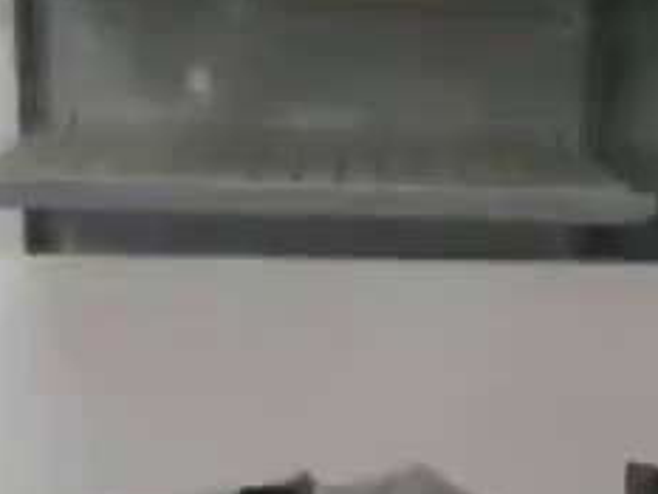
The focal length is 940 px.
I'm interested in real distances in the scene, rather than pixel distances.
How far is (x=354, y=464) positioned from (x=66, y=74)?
1298 mm

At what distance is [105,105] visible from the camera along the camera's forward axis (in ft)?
5.191

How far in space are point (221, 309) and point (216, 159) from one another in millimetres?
761

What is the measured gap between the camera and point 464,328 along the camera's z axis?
562 millimetres

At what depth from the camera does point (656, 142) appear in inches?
49.82

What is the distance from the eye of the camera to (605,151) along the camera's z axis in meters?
1.509

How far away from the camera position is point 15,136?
150.7cm

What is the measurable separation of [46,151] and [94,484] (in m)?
1.065

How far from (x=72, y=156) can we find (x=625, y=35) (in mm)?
844

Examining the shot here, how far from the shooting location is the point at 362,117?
1.573 meters

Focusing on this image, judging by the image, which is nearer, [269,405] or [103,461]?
[103,461]

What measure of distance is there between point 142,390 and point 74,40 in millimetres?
1192

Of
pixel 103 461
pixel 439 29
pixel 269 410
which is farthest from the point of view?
pixel 439 29

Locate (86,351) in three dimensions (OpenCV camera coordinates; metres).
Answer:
(-0.129, 0.057, 0.525)

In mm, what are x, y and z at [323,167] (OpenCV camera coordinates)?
(-3, -106, 1297)

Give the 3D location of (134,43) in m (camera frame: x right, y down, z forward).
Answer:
(-0.301, -0.319, 1.556)

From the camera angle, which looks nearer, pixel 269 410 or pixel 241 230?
pixel 269 410

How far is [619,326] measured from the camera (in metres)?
0.570

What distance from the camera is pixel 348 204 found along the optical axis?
1.216 meters

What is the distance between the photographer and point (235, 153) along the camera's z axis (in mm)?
1378

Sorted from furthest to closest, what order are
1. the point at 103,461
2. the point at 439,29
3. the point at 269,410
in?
the point at 439,29, the point at 269,410, the point at 103,461

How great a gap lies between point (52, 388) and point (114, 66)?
3.806 ft

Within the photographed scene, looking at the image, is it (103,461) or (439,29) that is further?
(439,29)
